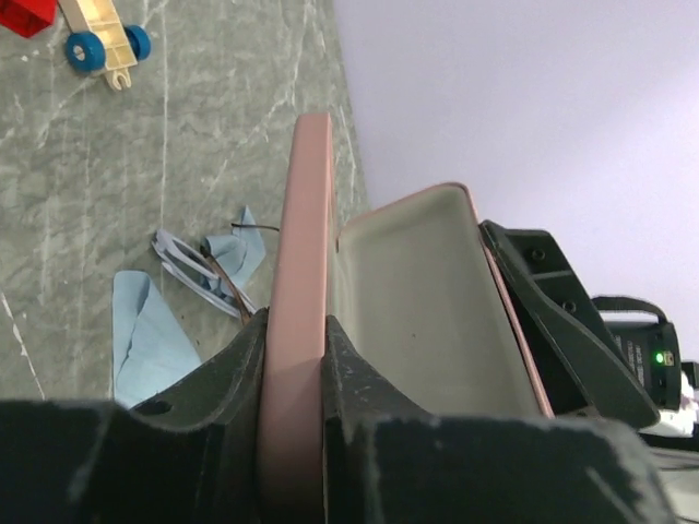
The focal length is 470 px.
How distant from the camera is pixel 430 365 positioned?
183mm

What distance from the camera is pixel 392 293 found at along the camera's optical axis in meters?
0.204

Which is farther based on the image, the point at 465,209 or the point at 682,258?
the point at 682,258

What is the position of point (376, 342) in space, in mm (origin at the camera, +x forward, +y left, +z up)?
(197, -11, -33)

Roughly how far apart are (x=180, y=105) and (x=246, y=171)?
0.108 m

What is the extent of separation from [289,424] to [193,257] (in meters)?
0.370

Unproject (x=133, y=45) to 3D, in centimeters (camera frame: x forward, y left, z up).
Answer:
(36.7, 17.3, 17.4)

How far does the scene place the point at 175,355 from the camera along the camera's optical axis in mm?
415

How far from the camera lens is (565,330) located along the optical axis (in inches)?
8.11

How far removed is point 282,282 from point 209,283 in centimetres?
33.8

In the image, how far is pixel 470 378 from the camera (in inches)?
6.86

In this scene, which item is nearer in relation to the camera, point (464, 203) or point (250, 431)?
point (250, 431)

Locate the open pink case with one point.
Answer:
[405, 296]

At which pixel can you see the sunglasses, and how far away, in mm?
[198, 268], 422 mm

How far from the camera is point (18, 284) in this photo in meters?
0.300

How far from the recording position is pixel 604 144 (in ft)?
2.237

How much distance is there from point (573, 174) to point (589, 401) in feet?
1.885

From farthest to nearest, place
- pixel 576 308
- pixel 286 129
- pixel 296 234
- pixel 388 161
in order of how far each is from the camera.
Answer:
pixel 388 161 → pixel 286 129 → pixel 576 308 → pixel 296 234

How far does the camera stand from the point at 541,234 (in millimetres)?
241
